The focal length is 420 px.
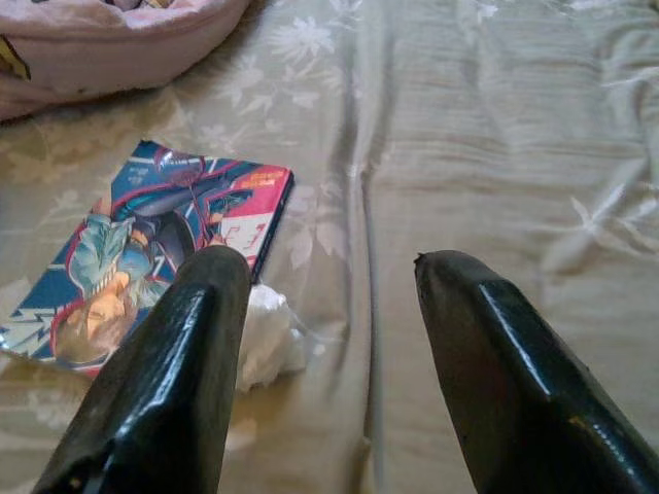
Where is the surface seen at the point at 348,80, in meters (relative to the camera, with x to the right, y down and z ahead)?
(0.022, -0.177, 0.448)

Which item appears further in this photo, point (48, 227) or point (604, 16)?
point (604, 16)

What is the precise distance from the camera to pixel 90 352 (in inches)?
10.60

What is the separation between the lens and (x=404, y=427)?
25.2 centimetres

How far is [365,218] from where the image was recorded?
0.344 metres

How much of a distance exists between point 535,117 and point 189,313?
446 millimetres

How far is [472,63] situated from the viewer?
1.540 feet

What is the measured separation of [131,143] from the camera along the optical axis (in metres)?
0.396

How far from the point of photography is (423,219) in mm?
345

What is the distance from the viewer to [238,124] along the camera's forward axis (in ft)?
1.349

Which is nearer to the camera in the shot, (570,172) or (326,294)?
(326,294)

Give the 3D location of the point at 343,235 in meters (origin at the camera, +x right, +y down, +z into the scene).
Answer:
(0.012, -0.007, 0.332)

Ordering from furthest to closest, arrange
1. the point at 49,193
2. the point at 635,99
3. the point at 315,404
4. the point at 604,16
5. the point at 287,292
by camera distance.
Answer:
the point at 604,16
the point at 635,99
the point at 49,193
the point at 287,292
the point at 315,404

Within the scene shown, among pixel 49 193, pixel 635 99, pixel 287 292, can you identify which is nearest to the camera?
pixel 287 292

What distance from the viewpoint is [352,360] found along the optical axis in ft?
0.886

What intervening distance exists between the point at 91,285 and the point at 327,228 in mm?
179

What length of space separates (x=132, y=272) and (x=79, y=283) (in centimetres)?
3.6

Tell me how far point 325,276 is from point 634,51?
1.542 ft

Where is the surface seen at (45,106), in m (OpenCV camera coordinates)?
(-0.283, -0.138, 0.412)

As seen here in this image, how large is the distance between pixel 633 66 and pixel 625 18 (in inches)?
3.94

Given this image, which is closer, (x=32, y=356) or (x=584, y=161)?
(x=32, y=356)

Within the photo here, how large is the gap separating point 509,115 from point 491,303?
0.410m

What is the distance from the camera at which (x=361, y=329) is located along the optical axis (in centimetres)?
28.4
